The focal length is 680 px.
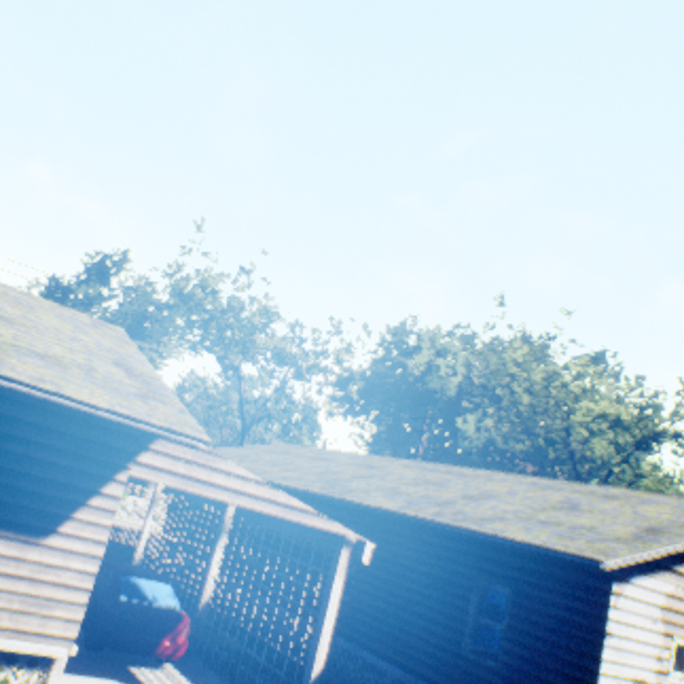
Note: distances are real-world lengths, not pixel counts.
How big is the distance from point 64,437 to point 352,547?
240 inches

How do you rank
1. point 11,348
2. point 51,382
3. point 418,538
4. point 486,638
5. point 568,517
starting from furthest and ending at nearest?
point 486,638
point 418,538
point 568,517
point 11,348
point 51,382

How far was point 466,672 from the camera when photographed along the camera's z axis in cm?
1465

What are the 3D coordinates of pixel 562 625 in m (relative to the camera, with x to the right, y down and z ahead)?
(4.05, 5.37, 13.44)

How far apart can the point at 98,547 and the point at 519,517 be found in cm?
915

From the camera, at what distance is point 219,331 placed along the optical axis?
2154 inches

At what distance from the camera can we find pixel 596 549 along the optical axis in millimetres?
12516

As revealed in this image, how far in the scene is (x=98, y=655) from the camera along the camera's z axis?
13533 mm

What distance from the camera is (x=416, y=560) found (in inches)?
662

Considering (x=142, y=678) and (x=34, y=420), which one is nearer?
(x=34, y=420)

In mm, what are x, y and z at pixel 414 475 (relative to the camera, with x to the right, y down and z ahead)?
(2108, 4207, 21715)

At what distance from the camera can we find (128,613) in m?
13.4

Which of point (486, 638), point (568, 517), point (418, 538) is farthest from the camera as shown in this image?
point (486, 638)

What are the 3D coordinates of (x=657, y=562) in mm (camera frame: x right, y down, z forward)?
(5940, 4241, 13856)

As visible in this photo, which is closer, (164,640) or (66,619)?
(66,619)

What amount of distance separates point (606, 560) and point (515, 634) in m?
3.24

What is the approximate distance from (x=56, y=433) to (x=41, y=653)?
311 cm

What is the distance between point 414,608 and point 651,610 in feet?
16.7

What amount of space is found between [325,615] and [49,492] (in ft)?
18.6

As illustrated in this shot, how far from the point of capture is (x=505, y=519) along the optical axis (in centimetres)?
1501

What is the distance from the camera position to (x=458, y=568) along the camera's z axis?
51.7 feet

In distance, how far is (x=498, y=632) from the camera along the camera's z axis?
1004 inches

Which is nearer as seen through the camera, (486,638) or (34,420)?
(34,420)
